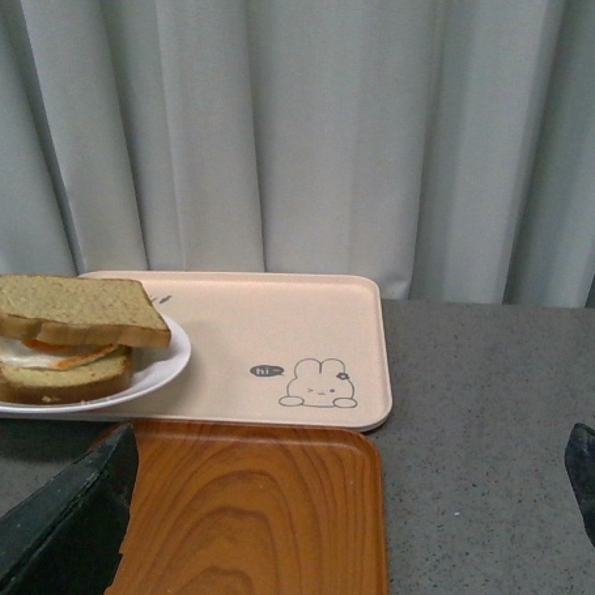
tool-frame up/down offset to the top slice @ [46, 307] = down 5 inches
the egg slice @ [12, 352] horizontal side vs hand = left
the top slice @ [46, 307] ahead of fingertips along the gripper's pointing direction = 12 inches
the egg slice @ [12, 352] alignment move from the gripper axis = left 9 inches; down 6 inches
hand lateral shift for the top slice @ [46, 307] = left 8 inches
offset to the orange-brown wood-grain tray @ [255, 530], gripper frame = left 1 inch; down 9 inches; forward 6 inches
